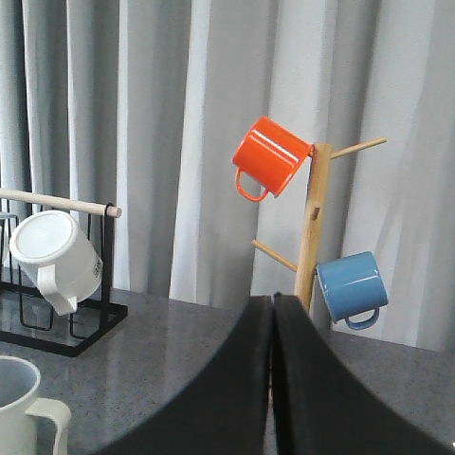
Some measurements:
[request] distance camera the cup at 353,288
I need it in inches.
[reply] ~20.8 inches
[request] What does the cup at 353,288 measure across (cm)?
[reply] ~6.8 centimeters
